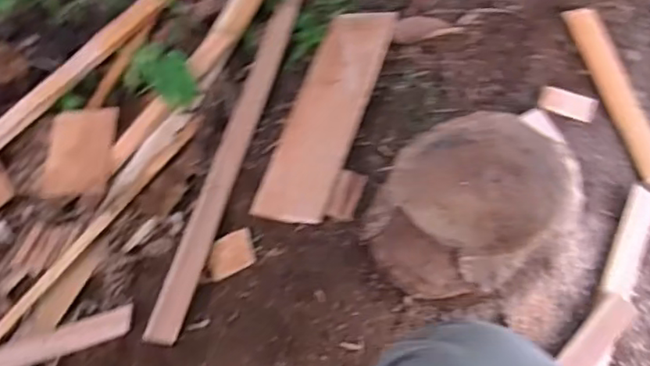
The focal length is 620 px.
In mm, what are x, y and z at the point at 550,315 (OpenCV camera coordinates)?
(287, 169, 785)

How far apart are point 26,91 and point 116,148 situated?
9.72 inches

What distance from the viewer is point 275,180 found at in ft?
2.868

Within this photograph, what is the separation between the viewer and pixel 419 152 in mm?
694

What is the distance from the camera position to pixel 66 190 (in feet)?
3.339

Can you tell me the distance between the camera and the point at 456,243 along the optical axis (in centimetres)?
65.2

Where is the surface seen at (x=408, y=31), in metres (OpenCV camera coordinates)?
(0.134, -0.241, 0.984)

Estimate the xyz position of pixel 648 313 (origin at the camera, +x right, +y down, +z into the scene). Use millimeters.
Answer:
(432, 175, 823)

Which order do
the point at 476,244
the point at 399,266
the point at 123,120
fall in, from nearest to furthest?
the point at 476,244, the point at 399,266, the point at 123,120

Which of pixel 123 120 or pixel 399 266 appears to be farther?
pixel 123 120

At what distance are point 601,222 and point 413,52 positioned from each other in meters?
0.378

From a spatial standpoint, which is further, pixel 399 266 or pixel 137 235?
pixel 137 235

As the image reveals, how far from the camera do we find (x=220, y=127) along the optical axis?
99.0cm

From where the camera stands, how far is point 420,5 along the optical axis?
3.321 feet

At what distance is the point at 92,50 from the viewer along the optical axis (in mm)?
1176

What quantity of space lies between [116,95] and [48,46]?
0.205 m

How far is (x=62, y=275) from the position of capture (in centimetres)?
93.0

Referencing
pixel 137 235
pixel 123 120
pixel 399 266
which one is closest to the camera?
pixel 399 266

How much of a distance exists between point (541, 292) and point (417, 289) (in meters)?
0.173

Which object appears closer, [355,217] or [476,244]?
[476,244]

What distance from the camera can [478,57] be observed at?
0.956m

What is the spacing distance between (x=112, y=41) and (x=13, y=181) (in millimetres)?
326

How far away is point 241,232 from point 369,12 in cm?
44.7
